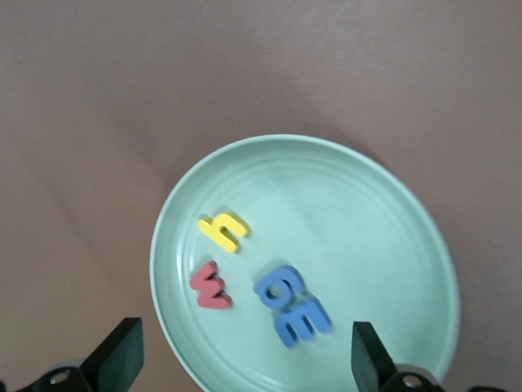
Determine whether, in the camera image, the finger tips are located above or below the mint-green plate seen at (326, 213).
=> below
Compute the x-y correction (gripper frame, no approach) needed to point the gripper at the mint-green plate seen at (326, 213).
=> right: 1.8 inches and up: 2.0 inches
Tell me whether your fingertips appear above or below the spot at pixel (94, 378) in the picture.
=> above
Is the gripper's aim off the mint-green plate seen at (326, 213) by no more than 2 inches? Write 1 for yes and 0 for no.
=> 0
